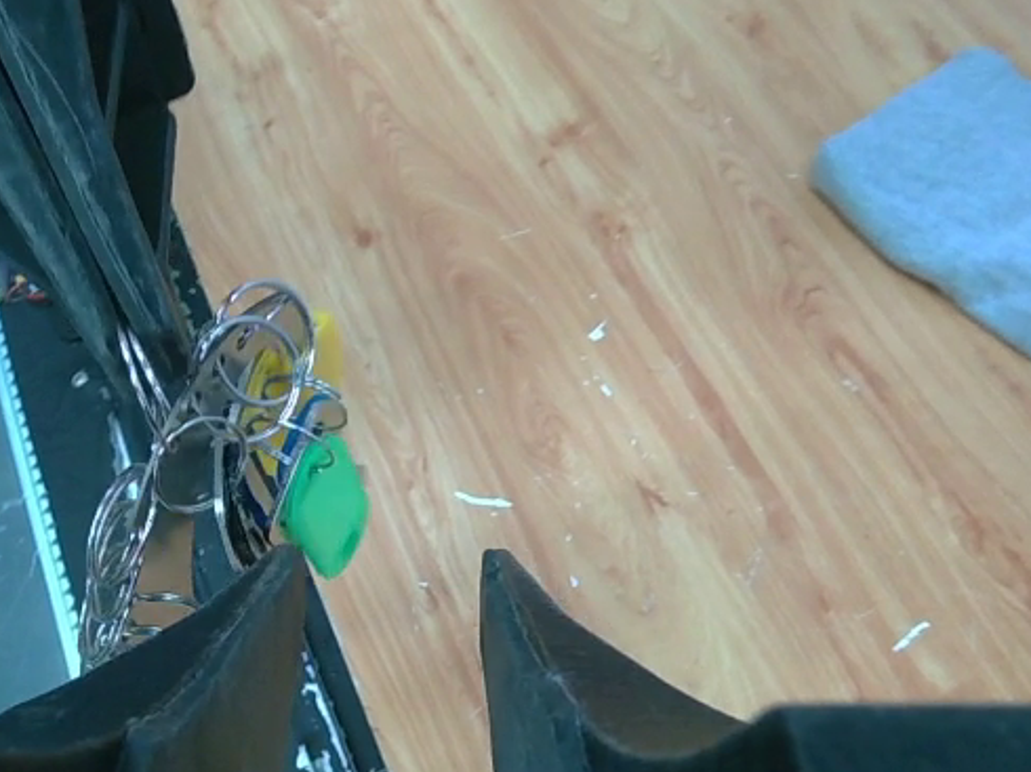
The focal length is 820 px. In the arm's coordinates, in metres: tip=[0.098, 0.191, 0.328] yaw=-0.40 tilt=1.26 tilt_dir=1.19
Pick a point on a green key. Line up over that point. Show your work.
Green key: pixel (327, 510)
Going straight down, the gripper lands at: (434, 725)
Gap right in the picture ≈ -0.012 m
Gap up in the picture ≈ 0.010 m
Picture right, in the arm's axes = (cos(yaw), sin(yaw)) = (cos(-0.40), sin(-0.40)) = (0.921, -0.389)
Picture up, in the arm's axes = (-sin(yaw), cos(yaw)) = (0.389, 0.921)
Move = gap right * picture right + gap up * picture up = -0.012 * (0.921, -0.389) + 0.010 * (0.389, 0.921) = (-0.007, 0.014) m
Target = tip + move = (0.098, 0.191) + (-0.007, 0.014) = (0.091, 0.205) m
Distance to move = sqrt((-0.007)^2 + 0.014^2) = 0.016 m
Lined up before moving (within 0.02 m)? 0.016 < 0.02, so yes
